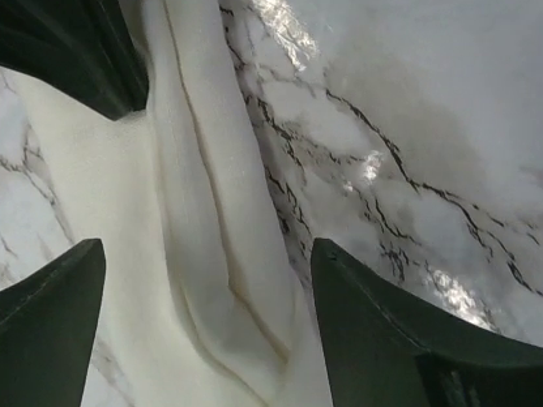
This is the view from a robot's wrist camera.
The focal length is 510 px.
<question>At what distance from the camera does the napkin @ <212, 300> appear?</question>
<answer>16.2cm</answer>
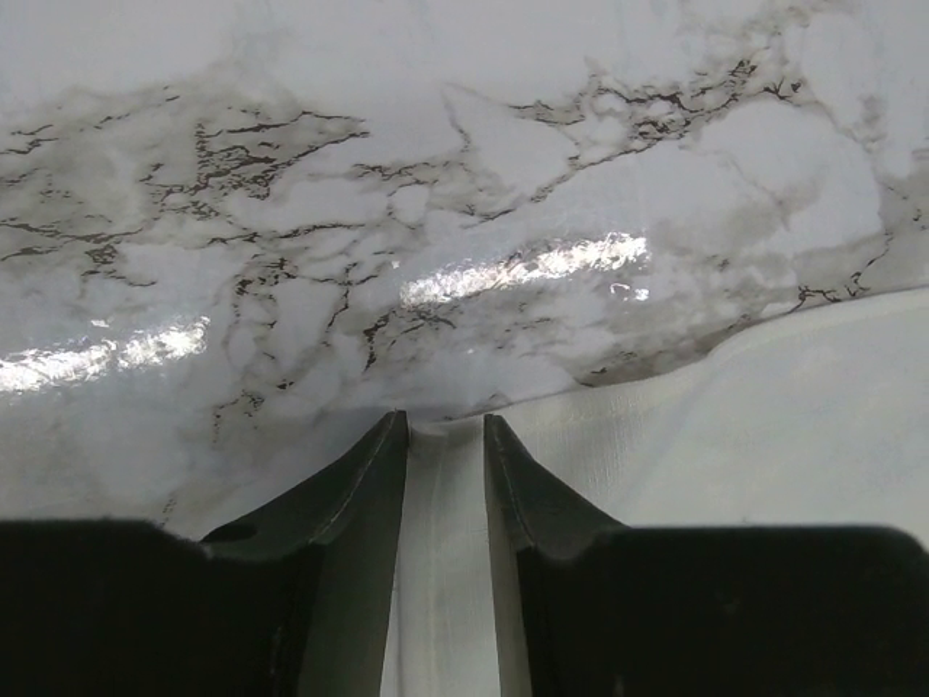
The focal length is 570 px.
<question>At what distance from the camera does the napkin @ <756, 421> appear?</question>
<answer>19.2cm</answer>
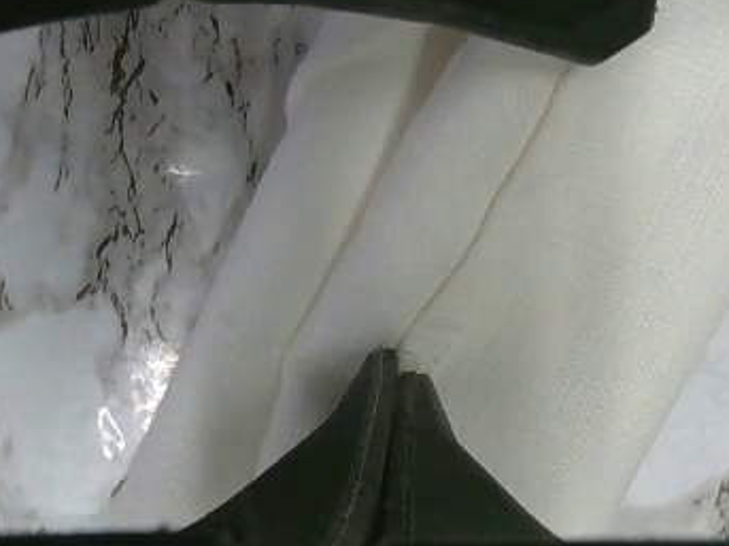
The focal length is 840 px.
<question>At what distance from the camera does the napkin @ <647, 190> appear?</question>
<answer>15.5cm</answer>
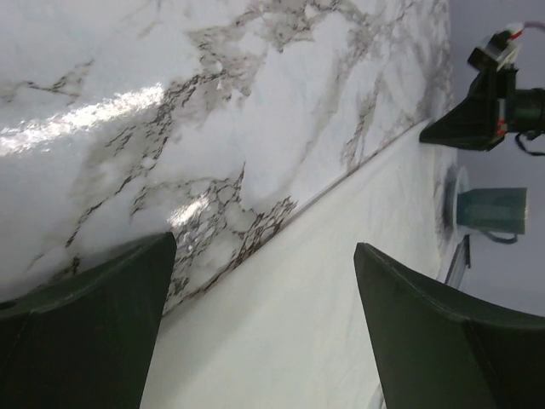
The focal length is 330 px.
<question>At what distance from the camera does the napkin @ <341, 298> appear?</question>
<answer>29.6cm</answer>
